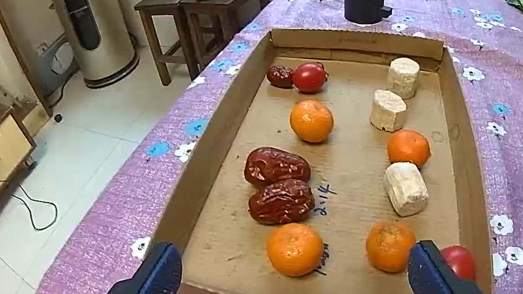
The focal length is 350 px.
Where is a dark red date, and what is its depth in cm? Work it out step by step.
Pixel: (269, 166)
Edge pixels: (244, 169), (306, 161)
Size in pixels = √((306 − 244)² + (169 − 161)²) = 63 px
Actual size ≈ 4.6 cm
Distance = focal length × actual size ÷ size in pixels = 350 × 4.6 ÷ 63 = 25.6 cm
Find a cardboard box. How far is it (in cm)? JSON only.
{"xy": [206, 219], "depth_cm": 24.8}
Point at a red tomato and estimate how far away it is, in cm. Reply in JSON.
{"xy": [457, 256], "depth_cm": 19.0}
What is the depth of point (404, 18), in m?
0.468
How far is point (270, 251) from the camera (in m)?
0.205
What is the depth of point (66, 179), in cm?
130.7
